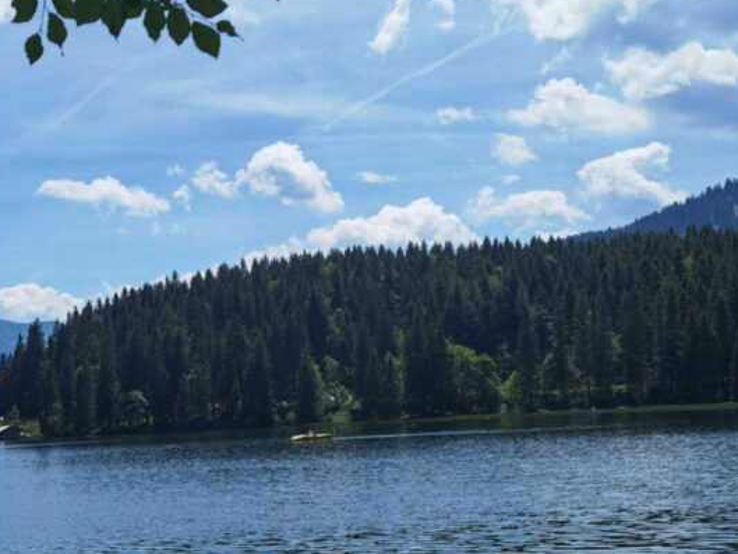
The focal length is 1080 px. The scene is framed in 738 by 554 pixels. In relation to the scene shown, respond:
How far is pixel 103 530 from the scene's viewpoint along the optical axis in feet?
164

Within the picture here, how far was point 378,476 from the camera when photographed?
73821mm

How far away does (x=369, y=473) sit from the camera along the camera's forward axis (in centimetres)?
7687

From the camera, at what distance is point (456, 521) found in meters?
45.9

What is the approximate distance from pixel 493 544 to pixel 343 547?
5477mm

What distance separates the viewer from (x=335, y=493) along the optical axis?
6290 centimetres

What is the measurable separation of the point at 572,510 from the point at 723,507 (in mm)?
6094

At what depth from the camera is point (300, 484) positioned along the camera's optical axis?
70429 mm

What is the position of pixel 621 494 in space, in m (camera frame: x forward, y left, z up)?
(52.93, -12.14, -10.59)

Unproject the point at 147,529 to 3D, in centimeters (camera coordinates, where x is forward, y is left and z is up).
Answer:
(4915, 1042, -1187)

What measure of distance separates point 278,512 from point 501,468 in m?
25.0

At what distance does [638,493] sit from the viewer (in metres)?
53.3

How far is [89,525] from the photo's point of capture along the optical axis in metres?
52.8

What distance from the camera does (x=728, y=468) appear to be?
6494 centimetres

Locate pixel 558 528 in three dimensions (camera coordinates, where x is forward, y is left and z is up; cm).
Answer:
(4201, -731, -976)
